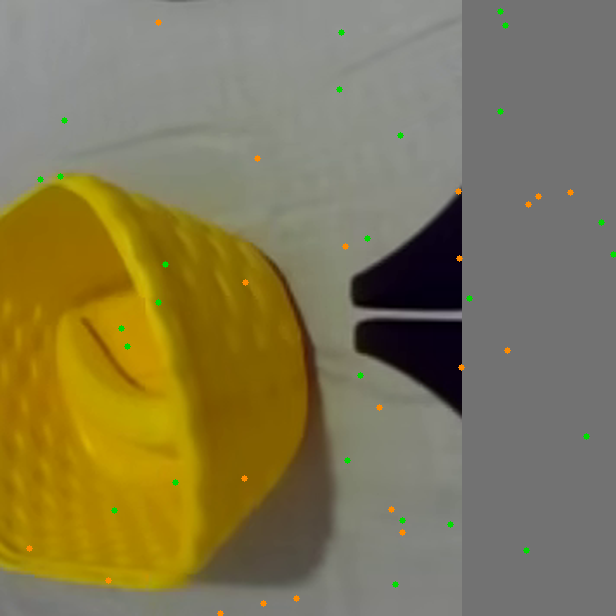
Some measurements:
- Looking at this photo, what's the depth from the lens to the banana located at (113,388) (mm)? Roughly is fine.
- The banana located at (113,388) lies at roughly 443mm from the camera.
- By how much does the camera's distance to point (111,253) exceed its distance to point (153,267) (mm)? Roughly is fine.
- Subtracting the depth of point (153,267) from that of point (111,253) gives 136mm.
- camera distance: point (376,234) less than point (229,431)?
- nope
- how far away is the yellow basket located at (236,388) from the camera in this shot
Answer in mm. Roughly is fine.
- Seen from the camera, the yellow basket located at (236,388) lies at a depth of 290mm.
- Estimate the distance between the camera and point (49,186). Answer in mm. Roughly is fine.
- Point (49,186) is at a depth of 291mm.
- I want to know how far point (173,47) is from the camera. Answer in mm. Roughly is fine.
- Point (173,47) appears at a camera distance of 399mm.
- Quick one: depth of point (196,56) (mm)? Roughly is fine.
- The estimated depth of point (196,56) from the camera is 388mm.
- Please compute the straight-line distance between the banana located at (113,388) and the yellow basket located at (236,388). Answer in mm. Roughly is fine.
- From the banana located at (113,388) to the yellow basket located at (236,388) it is 174mm.
